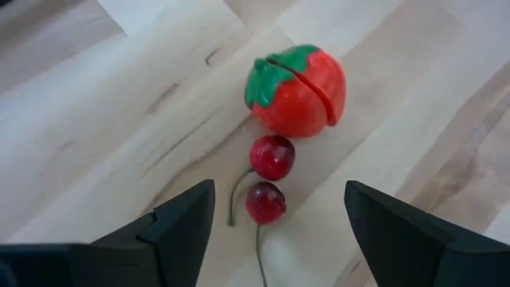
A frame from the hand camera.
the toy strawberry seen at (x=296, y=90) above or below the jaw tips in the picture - above
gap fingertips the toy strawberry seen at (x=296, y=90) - 4 cm
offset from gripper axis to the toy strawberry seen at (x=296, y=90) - right: 1 cm; up: 4 cm
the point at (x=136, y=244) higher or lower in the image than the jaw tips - lower
